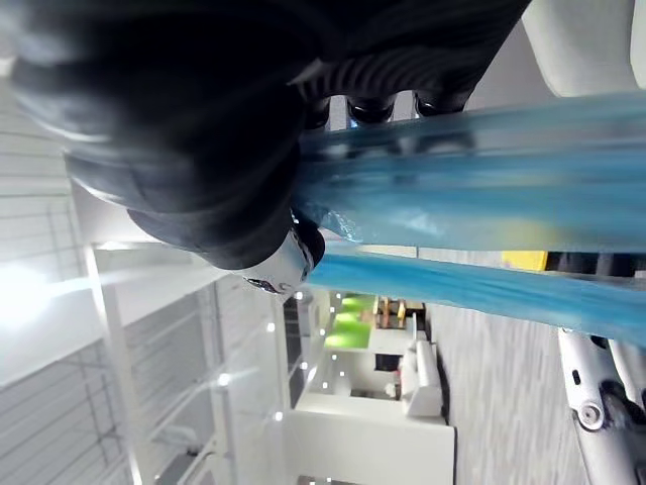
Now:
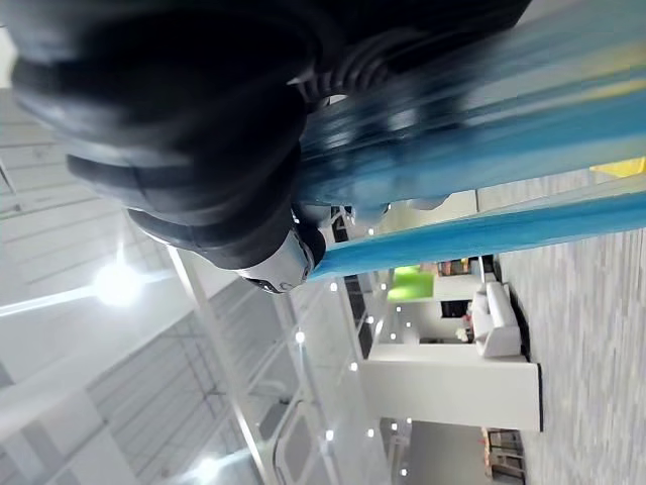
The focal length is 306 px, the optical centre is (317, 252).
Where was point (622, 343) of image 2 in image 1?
[525, 417]
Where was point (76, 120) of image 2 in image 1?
on the gripper
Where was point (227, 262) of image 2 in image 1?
on the gripper
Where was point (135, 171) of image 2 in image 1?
on the gripper
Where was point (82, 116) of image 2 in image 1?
on the gripper
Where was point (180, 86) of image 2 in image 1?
on the gripper
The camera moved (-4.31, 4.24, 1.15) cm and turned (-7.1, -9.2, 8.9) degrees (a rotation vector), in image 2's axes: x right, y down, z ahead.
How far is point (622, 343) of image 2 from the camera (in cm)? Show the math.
Match in image 1: (525, 417)
Lens distortion: small
Corrected for the turn = (525, 417) rotated by (7.1, 9.2, -8.9) degrees = (615, 350)
Parallax in x = 615 - 622 = -7 px, too small to triangulate
Estimated depth ≈ 179.1 cm
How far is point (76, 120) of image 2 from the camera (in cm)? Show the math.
Match in image 1: it moves with the camera, so can't triangulate
Estimated depth ≈ 4.0 cm
